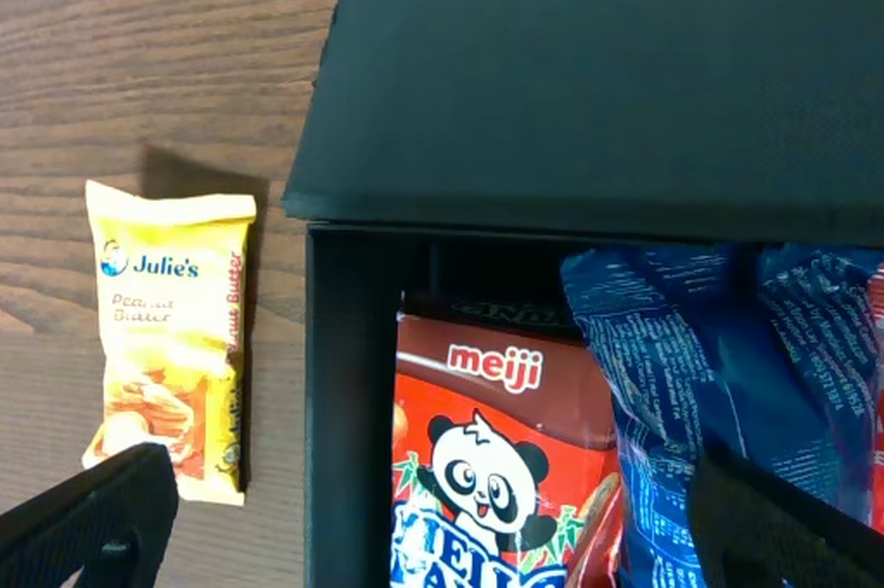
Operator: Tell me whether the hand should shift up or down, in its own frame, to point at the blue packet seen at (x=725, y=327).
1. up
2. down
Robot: 1
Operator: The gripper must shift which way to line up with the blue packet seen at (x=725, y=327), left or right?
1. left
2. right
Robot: 2
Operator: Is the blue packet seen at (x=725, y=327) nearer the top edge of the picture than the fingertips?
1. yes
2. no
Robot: 1
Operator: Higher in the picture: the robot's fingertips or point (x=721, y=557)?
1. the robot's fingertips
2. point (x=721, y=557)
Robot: 1
